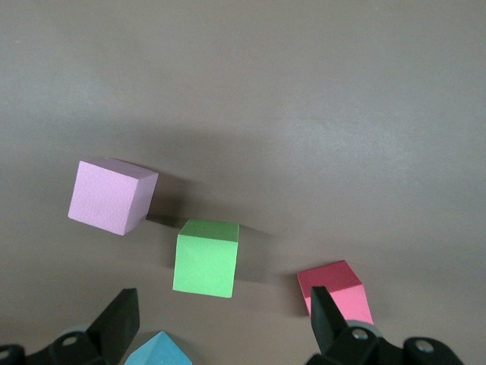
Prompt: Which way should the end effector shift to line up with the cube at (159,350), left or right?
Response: It's left for the cube at (159,350).

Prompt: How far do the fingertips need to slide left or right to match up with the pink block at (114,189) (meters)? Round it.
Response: 0.11 meters to the left, approximately.

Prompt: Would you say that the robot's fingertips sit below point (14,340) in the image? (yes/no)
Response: No.

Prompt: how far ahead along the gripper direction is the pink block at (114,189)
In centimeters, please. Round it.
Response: 13 centimeters along the approach axis.

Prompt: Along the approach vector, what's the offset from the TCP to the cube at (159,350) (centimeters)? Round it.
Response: Close to 17 centimeters.

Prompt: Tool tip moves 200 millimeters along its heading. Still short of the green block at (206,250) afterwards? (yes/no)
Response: No

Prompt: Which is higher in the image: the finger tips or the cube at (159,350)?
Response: The finger tips are higher in the image.

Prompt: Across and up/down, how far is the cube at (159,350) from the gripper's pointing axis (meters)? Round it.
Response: The alignment correction needed for the cube at (159,350) in the tool frame is 0.09 meters to the left and 0.16 meters down.

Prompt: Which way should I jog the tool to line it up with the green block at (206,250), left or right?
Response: Should be left.

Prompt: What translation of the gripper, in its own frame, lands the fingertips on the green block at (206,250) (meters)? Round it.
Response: Go 0.03 meters to the left, 0.02 meters down and 0.13 meters forward.

